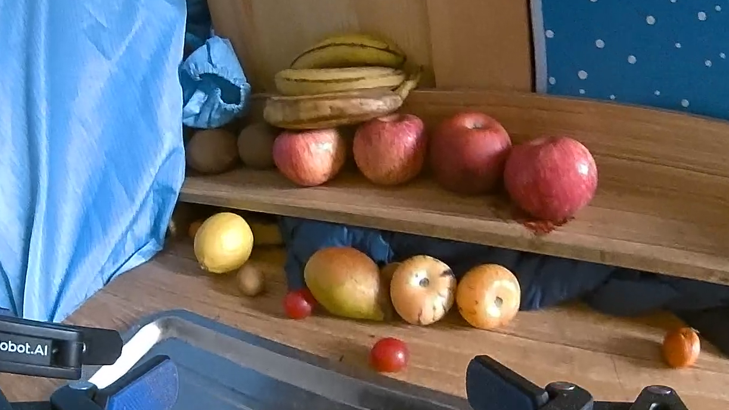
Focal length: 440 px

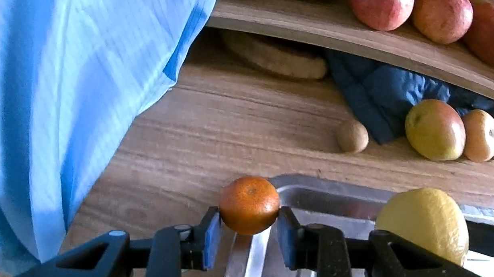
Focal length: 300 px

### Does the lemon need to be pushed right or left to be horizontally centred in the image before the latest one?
right

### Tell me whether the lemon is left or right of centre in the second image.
right

